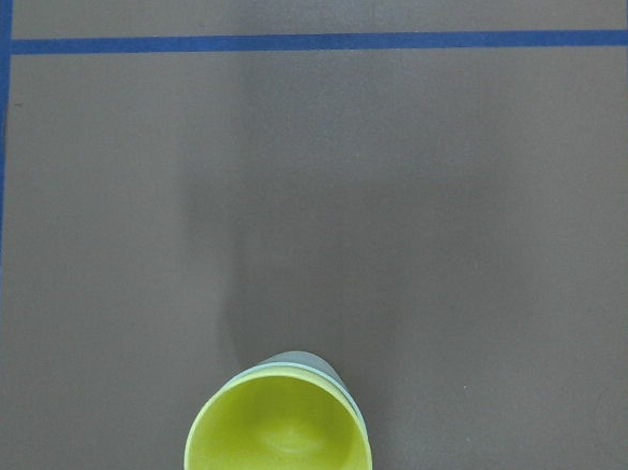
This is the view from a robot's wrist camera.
- Give the depth of point (479,268) relative to the camera. Report lengths in centimeters.
- 30.4 centimetres
- How far is point (517,79) from me, looking through this camera (centimeters)?
- 30.8 centimetres
- How far into the scene is the yellow cup @ (277,442), counting from the camera (centimeters)?
- 28.3 centimetres
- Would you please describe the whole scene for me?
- A yellow-green cup, which seems to be nested in at least one paler bluish cup, is at the bottom edge of the photo with its open end facing the camera. The plain grey surface around it is otherwise mostly empty, with a blue strip running across near the top and another along the left edge.
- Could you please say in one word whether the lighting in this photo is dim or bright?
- Dim
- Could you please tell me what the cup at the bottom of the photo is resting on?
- The cup is on a plain grey surface.
